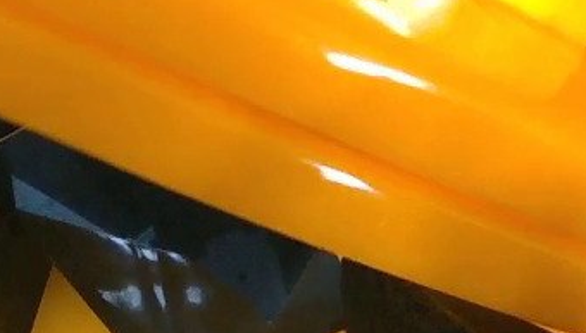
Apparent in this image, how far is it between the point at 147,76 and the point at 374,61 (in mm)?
25

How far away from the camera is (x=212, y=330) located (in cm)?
16.2

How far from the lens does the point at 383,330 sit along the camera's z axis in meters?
0.122

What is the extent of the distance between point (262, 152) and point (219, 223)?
2.67 inches

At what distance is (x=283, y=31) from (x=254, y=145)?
0.042 feet

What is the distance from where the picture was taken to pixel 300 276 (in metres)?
0.160

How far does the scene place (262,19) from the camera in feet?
0.254

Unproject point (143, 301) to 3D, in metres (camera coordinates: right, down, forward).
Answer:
(-0.031, 0.028, 0.154)

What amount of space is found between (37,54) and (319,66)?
30 millimetres

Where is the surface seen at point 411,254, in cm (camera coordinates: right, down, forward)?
(1.4, 1.1, 9.4)

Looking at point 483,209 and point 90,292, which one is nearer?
point 483,209

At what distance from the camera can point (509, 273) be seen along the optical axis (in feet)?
0.321

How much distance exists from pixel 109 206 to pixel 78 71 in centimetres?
7.2

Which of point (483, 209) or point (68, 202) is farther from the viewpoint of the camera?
point (68, 202)

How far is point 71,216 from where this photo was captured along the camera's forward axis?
0.142m

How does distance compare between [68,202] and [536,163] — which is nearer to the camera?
[536,163]

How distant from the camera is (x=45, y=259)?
157 mm

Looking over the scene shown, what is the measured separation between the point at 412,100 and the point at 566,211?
0.089ft

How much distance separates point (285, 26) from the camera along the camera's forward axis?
79 millimetres

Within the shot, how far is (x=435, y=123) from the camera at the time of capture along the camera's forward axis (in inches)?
3.46

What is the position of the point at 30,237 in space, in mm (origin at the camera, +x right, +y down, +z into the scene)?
(-53, 14, 145)
